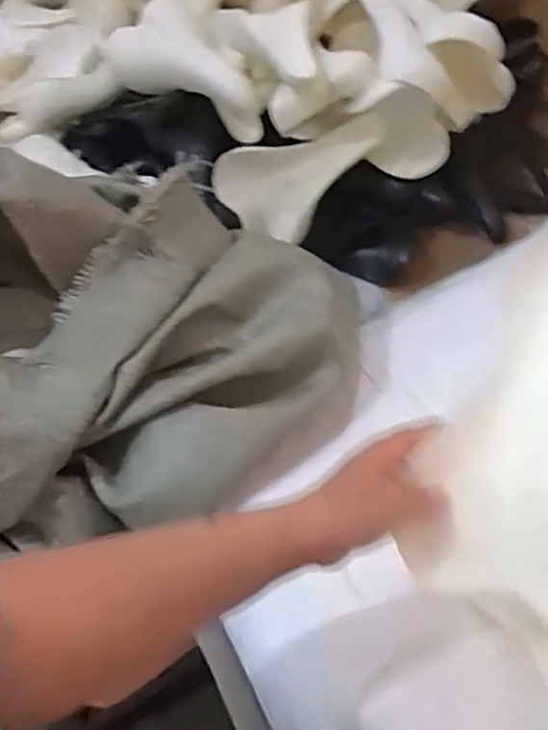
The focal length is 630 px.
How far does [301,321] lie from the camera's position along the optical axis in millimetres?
648

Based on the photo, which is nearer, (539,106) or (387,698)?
(387,698)

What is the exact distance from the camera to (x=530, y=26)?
100.9 centimetres

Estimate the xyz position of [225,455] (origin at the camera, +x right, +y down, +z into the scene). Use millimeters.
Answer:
(-46, 89, 674)

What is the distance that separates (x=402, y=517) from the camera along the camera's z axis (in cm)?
41.7

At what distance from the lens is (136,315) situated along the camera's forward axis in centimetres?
69.2

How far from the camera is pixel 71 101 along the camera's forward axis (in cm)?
113.5

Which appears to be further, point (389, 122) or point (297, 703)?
point (389, 122)

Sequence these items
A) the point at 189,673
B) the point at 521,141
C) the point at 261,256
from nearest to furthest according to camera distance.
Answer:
the point at 261,256 < the point at 521,141 < the point at 189,673

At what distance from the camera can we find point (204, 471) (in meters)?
0.679

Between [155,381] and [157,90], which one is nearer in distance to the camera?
[155,381]

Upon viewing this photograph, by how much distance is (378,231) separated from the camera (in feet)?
3.243

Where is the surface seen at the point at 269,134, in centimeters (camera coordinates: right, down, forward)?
(-0.5, -35.5, 94.8)

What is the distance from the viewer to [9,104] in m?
1.220

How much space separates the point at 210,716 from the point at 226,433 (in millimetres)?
805

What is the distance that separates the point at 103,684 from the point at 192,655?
0.897 meters

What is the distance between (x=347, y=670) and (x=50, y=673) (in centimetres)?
25.3

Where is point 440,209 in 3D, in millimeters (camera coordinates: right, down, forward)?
(266, -250, 966)

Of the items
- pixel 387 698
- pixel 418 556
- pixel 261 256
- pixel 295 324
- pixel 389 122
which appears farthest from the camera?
pixel 389 122

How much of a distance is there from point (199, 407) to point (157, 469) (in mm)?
79

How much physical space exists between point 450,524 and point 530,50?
36.38 inches

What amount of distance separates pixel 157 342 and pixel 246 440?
135 millimetres

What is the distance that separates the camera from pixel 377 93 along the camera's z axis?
2.632 feet
